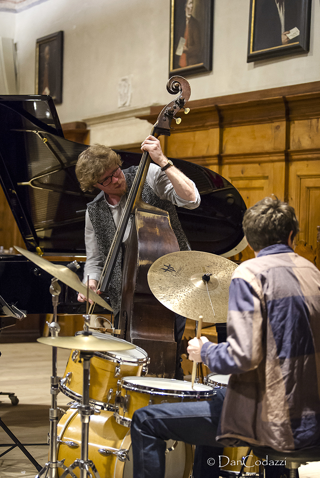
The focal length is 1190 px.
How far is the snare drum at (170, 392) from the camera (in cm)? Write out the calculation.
Opposite edges: (115, 420), (212, 388)
Physical size ≈ 36.8 cm
Apparent size = √((212 - 115)² + (420 - 388)²) = 102 px
Distance = focal length × physical size / apparent size = 1190 × 36.8 / 102 = 429.3 cm
